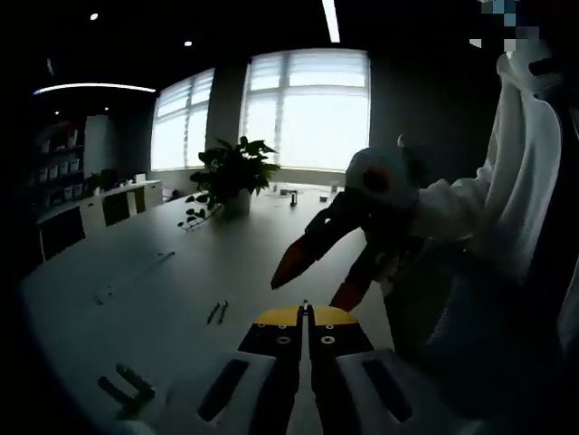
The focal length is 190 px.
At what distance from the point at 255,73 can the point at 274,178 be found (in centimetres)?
168.4

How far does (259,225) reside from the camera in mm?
746

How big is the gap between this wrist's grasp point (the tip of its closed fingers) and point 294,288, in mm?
286

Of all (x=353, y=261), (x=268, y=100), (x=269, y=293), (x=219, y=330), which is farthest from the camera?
(x=268, y=100)

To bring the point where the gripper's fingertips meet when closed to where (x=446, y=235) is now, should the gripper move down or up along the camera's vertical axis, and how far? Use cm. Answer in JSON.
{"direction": "up", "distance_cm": 3.9}

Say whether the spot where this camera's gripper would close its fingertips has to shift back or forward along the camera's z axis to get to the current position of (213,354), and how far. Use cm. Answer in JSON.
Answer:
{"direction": "forward", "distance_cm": 9.5}

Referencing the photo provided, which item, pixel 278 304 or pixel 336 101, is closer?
pixel 278 304

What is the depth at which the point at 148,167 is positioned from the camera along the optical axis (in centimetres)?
307.9

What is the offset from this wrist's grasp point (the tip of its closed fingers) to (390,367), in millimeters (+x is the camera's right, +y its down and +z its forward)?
(28, -7, -68)

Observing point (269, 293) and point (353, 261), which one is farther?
point (353, 261)

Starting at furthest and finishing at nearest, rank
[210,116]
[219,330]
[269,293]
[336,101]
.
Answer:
[210,116] > [336,101] > [269,293] > [219,330]

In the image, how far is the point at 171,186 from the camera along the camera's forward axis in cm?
305.7

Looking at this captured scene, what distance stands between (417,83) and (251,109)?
2.38 m

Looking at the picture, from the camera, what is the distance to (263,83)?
2.21 metres

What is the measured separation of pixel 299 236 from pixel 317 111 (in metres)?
2.15

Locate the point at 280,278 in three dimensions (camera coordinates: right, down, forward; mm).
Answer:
(-20, 56, 181)

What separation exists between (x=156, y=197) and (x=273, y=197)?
2.50 meters

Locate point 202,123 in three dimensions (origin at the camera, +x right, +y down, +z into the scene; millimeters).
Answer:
(-1686, -1649, 2623)

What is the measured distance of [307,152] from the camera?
2.40 metres

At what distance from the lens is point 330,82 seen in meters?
2.04

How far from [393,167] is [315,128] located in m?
2.42

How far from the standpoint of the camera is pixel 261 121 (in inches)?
94.01

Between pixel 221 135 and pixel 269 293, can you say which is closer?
pixel 269 293

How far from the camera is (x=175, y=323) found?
0.811 feet

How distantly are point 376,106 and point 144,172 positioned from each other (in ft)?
15.38

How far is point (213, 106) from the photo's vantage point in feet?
7.87

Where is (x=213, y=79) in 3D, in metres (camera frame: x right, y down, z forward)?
(-1.462, -2.337, 2.261)
